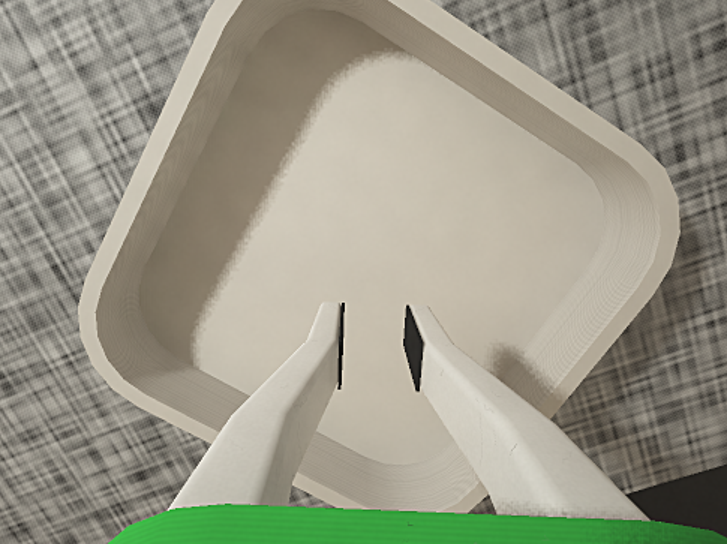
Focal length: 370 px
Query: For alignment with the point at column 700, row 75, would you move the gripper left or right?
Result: right
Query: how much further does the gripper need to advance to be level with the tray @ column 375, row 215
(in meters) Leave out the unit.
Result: 0.048
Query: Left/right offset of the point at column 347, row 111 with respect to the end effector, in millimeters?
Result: left 11
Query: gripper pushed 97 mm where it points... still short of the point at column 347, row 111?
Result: No.
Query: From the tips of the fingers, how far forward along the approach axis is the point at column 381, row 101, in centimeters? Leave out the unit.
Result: 4.9
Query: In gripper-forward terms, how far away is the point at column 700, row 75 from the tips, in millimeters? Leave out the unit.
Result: 53
